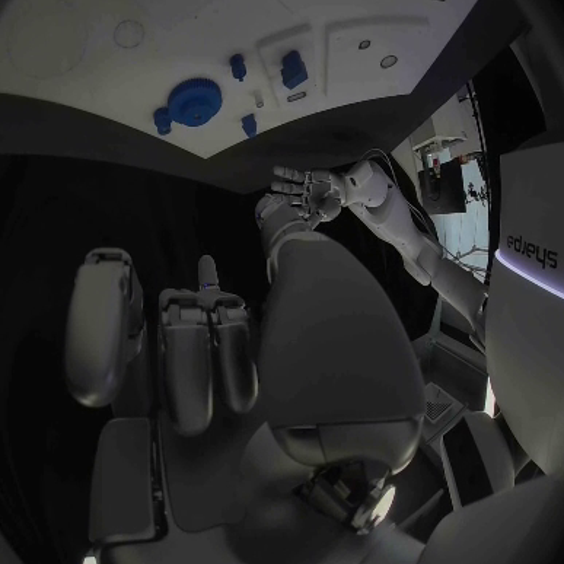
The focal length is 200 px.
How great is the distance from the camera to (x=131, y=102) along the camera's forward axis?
0.409 feet

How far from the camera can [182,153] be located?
284 millimetres

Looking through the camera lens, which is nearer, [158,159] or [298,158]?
[158,159]

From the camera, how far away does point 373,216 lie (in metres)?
0.43

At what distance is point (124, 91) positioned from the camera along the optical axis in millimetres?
107

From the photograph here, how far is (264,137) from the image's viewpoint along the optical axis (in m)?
0.33

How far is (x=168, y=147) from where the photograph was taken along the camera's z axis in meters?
0.25

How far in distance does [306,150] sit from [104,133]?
1.469 ft

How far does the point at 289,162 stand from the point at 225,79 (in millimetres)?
395

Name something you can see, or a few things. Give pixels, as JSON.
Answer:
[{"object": "board", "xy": [102, 83]}]

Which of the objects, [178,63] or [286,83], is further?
[286,83]

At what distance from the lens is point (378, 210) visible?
0.42 meters

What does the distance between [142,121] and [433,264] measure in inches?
27.10

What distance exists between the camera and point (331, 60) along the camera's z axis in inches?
6.16

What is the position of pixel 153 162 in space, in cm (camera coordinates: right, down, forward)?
(-22.1, -16.8, 26.8)

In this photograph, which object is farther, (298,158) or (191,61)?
(298,158)

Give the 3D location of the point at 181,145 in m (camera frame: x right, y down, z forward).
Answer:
(-0.156, -0.175, 0.252)

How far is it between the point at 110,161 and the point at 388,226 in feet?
1.85
